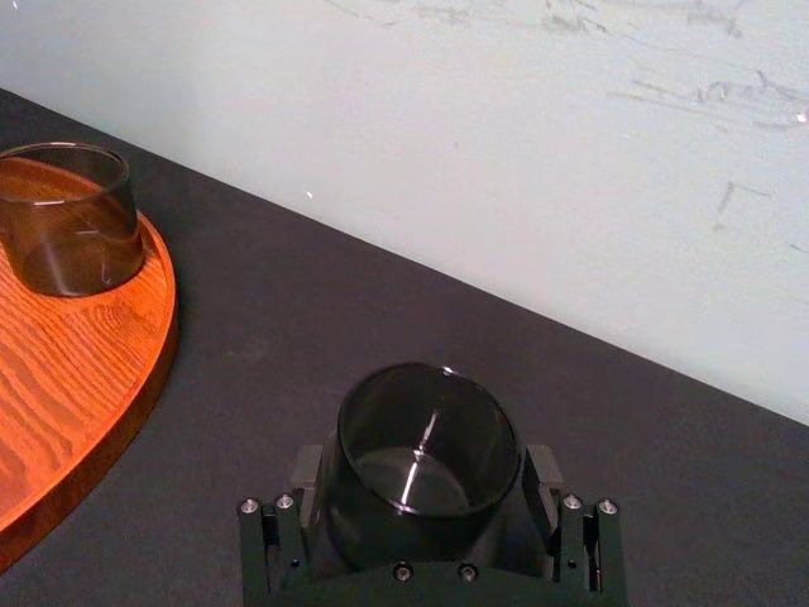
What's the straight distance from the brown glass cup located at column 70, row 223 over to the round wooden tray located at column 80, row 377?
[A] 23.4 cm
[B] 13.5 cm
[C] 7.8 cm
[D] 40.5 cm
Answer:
C
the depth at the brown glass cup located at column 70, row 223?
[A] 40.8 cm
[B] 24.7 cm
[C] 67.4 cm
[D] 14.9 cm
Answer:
B
